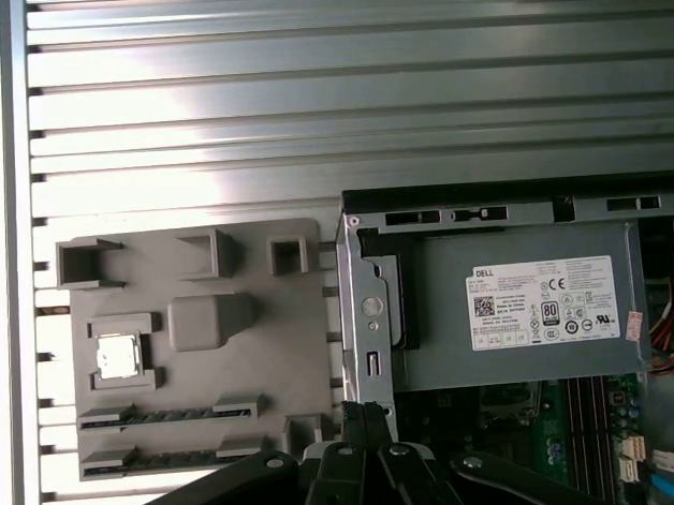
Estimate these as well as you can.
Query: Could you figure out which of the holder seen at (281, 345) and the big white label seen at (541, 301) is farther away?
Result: holder
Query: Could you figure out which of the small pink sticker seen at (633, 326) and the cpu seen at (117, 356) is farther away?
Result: cpu
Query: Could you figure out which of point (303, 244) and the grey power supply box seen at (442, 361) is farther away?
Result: point (303, 244)
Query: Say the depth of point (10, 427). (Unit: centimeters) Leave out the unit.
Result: 36.0
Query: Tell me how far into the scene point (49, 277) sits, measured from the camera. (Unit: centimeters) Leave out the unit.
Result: 37.2
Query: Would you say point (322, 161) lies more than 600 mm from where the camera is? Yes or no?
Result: no
